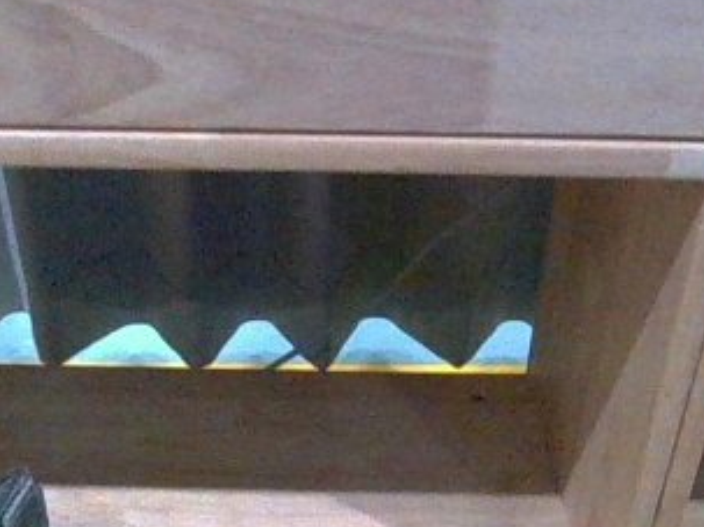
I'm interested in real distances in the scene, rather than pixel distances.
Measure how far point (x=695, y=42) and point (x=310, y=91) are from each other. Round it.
17cm
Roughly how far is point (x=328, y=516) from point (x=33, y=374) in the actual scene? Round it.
34cm
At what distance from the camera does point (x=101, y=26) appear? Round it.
40cm
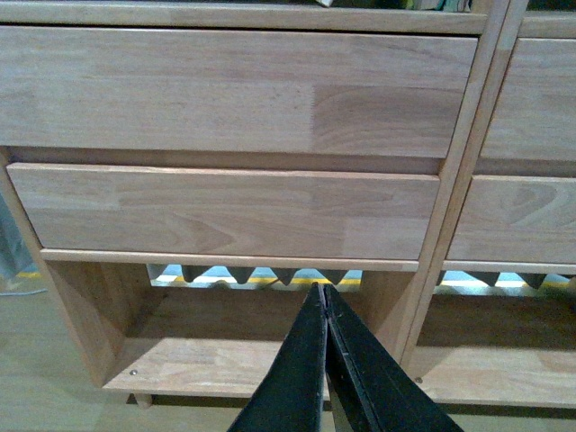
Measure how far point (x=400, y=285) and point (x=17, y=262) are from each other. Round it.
113cm
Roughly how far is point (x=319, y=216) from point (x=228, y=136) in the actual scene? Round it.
16cm
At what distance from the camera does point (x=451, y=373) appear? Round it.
76cm
